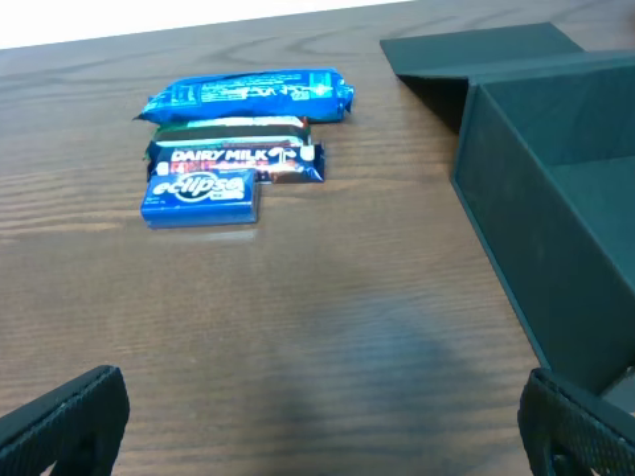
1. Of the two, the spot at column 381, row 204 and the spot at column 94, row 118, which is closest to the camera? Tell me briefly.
The spot at column 381, row 204, it seems.
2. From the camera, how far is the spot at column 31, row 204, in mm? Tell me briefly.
I'd say 336 mm.
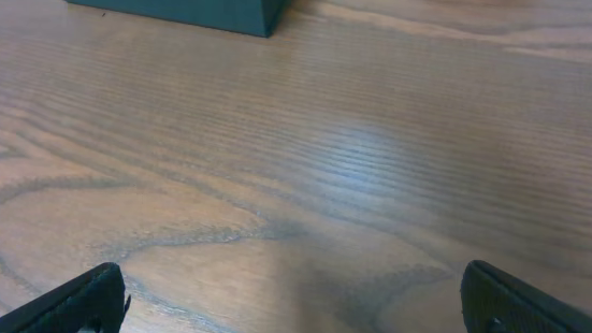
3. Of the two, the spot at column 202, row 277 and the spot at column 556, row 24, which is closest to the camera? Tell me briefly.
The spot at column 202, row 277, it seems.
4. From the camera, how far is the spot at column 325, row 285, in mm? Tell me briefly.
I'd say 182 mm.
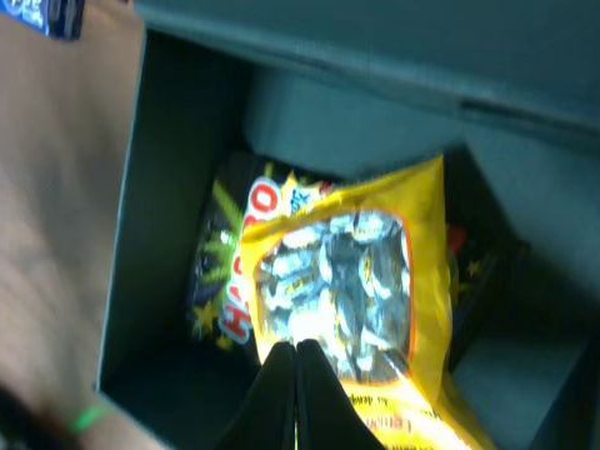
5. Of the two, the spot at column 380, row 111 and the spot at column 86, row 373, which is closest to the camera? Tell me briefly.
The spot at column 380, row 111, it seems.
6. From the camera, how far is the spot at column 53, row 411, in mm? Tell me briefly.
I'd say 380 mm.
